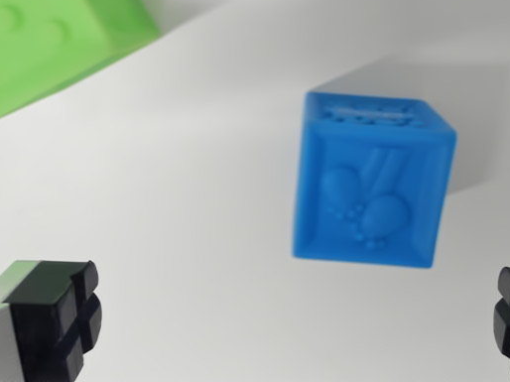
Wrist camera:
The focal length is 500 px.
Q1. The green cube at (65, 14) is fixed in place; which horizontal direction should the blue cube at (376, 154) be shifted to reach it?
A1. left

Q2. Where is the blue cube at (376, 154) vertically in the frame compared to the green cube at (65, 14), up or down?
A2. down

Q3. Is the blue cube at (376, 154) narrow enough relative to a 0.034 m gripper opening?
A3. nope

